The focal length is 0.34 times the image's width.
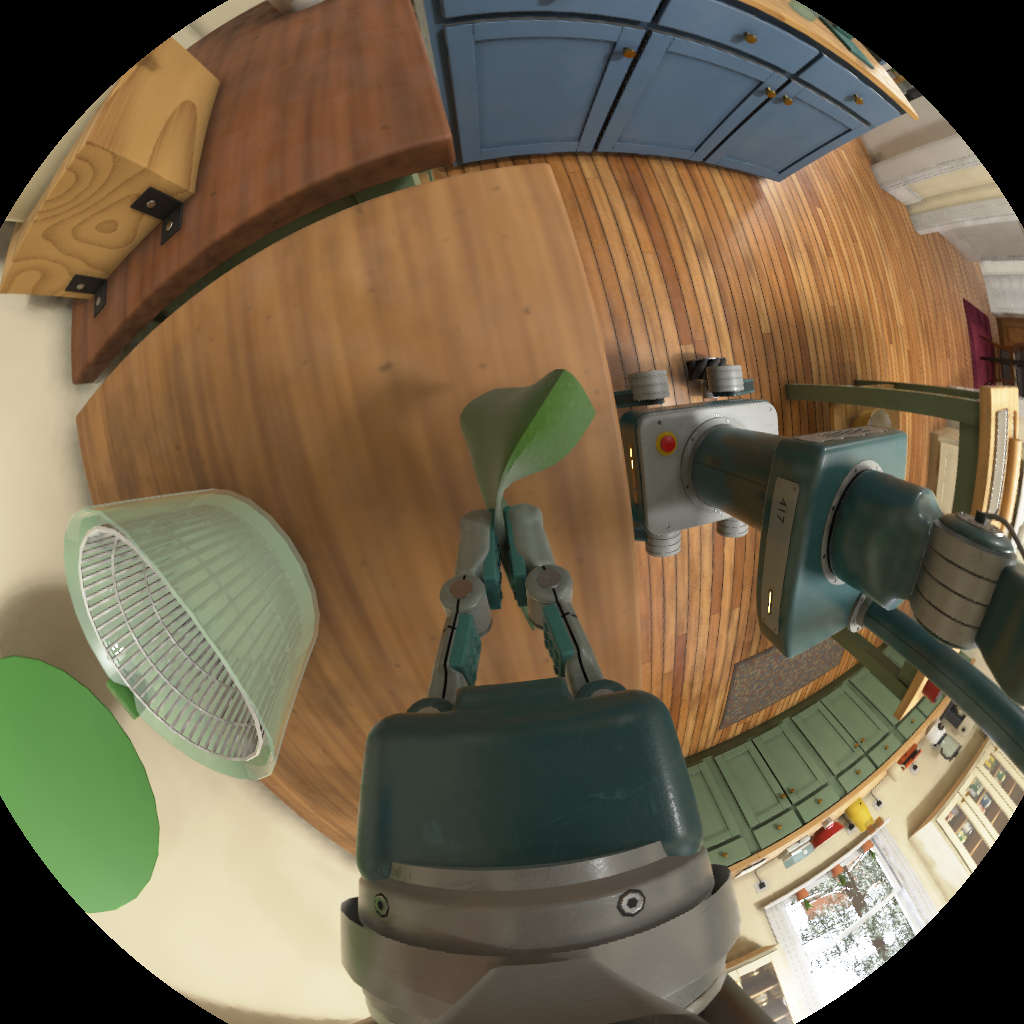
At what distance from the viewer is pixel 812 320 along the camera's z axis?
0.952m

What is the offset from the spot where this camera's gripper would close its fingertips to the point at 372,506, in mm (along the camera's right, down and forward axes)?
(-88, -14, 98)

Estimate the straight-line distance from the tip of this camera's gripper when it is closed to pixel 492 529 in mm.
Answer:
8

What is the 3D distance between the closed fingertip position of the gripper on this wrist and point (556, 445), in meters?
0.039

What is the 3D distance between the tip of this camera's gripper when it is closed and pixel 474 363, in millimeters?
125

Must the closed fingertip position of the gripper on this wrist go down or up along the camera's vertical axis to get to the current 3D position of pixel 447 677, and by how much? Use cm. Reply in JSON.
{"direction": "down", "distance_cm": 2.8}

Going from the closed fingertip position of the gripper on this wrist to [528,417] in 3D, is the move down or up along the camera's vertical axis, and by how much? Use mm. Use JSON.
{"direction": "up", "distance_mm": 42}

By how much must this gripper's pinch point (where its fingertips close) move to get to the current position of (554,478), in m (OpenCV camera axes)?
(0.029, -0.031, 0.098)

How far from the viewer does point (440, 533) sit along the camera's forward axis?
8.86 inches

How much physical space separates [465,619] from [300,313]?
0.222 metres

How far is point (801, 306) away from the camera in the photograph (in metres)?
0.936

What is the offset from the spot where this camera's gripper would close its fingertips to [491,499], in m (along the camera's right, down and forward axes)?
(-0.005, -0.015, 0.011)

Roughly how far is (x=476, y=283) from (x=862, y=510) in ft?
1.385

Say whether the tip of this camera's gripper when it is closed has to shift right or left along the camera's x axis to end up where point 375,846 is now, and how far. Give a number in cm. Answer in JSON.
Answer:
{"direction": "left", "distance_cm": 1.8}

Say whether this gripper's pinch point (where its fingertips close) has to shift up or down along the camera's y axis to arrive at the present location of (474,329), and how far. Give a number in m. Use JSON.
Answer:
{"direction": "up", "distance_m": 0.118}

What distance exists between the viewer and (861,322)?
0.934 m

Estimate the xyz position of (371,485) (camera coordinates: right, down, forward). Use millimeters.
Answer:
(-90, -17, 214)

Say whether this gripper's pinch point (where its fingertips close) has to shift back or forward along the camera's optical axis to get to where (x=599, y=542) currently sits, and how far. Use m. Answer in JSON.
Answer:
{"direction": "forward", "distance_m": 0.112}

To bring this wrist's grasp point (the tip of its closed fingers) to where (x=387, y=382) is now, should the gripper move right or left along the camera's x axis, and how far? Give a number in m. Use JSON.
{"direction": "left", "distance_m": 0.073}

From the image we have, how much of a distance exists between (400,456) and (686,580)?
1326 mm
